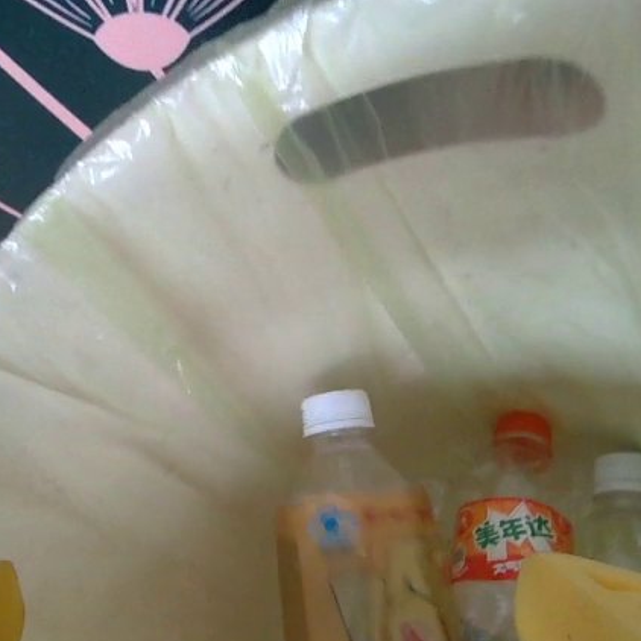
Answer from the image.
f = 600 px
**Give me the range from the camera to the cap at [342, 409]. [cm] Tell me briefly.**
It's about 23.4 centimeters away.

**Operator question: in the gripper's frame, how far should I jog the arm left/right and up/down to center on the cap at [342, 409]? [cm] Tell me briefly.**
It's 3.2 centimeters right and 4.7 centimeters down.

